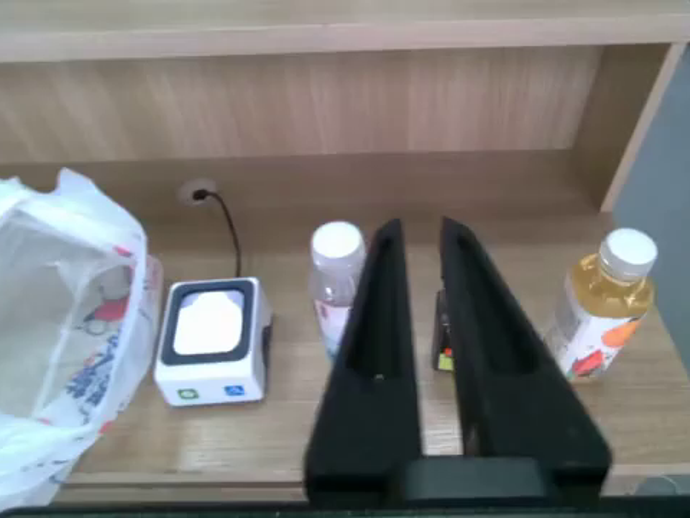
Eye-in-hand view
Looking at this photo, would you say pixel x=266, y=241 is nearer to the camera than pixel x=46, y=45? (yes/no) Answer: no
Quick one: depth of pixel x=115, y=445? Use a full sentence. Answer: The range from the camera to pixel x=115, y=445 is 461 mm.
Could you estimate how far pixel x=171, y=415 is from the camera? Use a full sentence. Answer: Pixel x=171, y=415 sits 478 mm from the camera.
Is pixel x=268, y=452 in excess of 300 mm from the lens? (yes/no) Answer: yes
